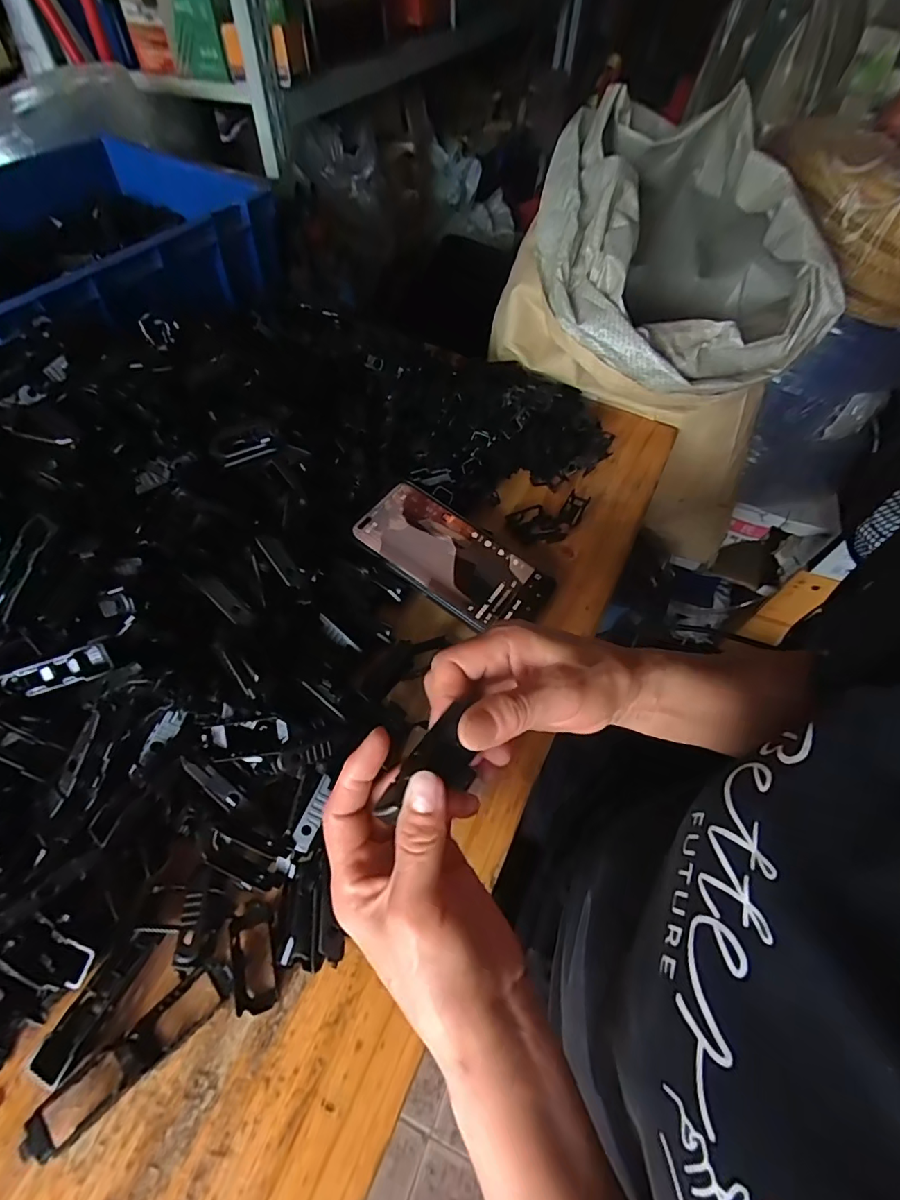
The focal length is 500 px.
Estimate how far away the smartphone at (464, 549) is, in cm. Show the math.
Opposite edges: (374, 505), (536, 621)
True span across the line of sight ≈ 16.2 cm
Apparent span = √((536 - 374)² + (621 - 505)²) = 199 px
Distance = focal length · true span / apparent span = 500 · 16.2 / 199 = 40.7 cm
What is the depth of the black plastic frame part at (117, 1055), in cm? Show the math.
Opposite edges: (20, 1155), (225, 967)
True span across the line of sight ≈ 13.6 cm
Apparent span = √((225 - 20)² + (1155 - 967)²) = 278 px
Distance = focal length · true span / apparent span = 500 · 13.6 / 278 = 24.5 cm
